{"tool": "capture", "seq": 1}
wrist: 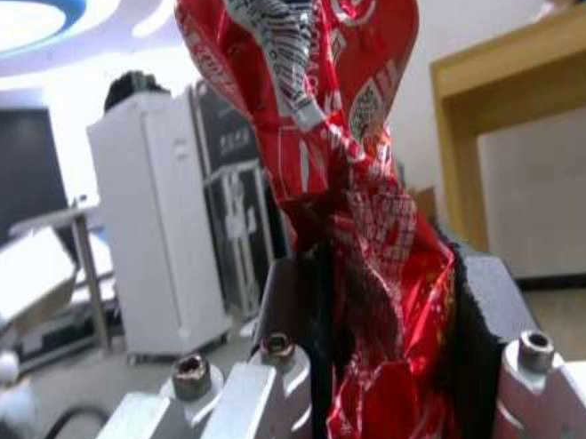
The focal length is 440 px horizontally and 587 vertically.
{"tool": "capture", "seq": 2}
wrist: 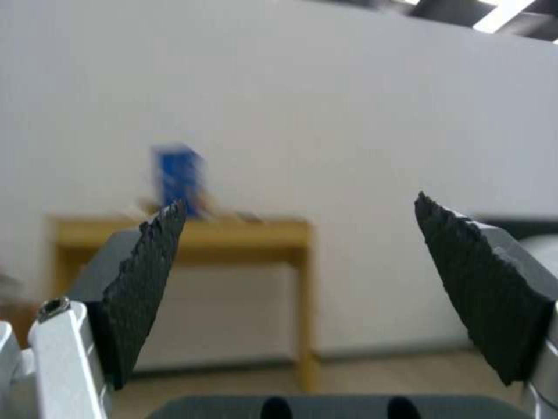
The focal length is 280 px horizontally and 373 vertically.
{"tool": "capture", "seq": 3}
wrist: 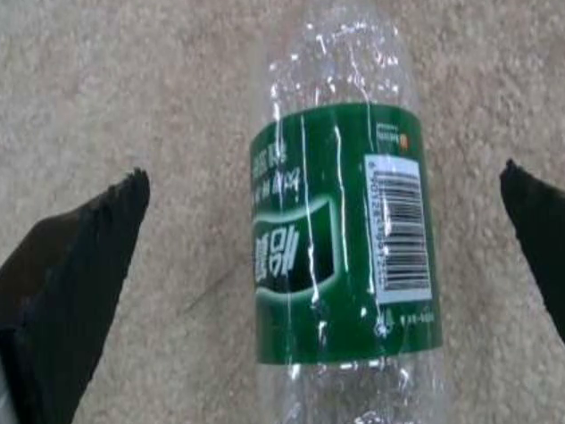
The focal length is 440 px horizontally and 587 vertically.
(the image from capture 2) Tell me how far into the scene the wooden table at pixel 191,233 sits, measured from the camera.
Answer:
1.61 m
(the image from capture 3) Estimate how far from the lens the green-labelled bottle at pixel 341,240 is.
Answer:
0.12 m
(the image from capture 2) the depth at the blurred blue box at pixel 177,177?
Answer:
1.65 m
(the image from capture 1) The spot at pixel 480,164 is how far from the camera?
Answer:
1.87 m
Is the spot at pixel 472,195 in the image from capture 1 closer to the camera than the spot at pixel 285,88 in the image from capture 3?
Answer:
nope
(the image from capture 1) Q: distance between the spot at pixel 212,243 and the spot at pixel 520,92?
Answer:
1.79 m
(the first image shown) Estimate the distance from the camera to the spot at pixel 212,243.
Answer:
2.69 m
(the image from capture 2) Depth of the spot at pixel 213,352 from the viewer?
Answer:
2.00 m
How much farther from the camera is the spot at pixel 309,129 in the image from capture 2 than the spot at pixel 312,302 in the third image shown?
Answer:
1.99 m
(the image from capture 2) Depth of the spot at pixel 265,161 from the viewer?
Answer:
2.05 m
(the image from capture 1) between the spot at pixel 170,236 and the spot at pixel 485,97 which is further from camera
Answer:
the spot at pixel 170,236
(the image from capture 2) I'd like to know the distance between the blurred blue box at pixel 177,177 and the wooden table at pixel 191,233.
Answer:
0.26 m
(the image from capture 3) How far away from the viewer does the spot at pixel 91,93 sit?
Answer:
0.22 m
